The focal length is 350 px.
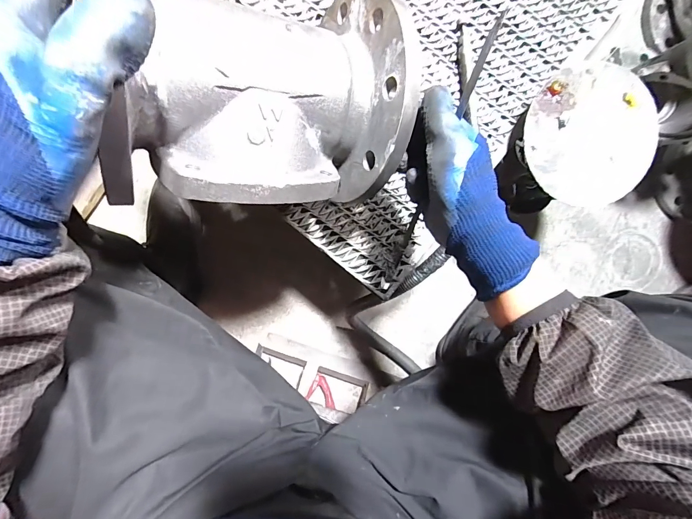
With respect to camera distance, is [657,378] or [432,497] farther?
[432,497]

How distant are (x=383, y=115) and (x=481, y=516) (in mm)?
351

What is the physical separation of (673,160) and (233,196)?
2.738 ft

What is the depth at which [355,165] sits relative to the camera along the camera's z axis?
13.13 inches

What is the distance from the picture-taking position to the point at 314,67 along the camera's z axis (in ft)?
0.90

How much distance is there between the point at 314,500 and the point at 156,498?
127 mm

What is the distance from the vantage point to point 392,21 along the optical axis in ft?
0.89

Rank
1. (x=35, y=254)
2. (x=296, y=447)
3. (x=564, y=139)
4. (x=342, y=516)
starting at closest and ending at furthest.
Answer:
(x=35, y=254) → (x=342, y=516) → (x=296, y=447) → (x=564, y=139)

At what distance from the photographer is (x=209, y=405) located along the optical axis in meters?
0.32

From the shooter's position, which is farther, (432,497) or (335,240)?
(335,240)

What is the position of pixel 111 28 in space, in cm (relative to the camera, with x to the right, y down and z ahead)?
(-10.6, -10.5, 15.7)

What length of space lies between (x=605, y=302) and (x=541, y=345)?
54mm

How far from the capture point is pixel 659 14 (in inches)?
24.08

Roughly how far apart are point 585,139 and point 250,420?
1.605 ft

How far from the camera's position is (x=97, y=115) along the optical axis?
166 mm

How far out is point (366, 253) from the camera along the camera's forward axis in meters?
0.46

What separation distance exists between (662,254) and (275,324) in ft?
2.53

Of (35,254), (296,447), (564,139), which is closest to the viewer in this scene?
(35,254)

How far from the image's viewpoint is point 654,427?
0.634ft

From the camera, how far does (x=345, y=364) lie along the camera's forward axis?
0.67 metres

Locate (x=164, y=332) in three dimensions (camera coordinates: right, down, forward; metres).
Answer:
(-0.166, 0.067, 0.317)

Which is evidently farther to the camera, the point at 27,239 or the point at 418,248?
the point at 418,248

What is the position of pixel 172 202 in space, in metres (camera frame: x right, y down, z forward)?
(-0.283, -0.092, 0.565)
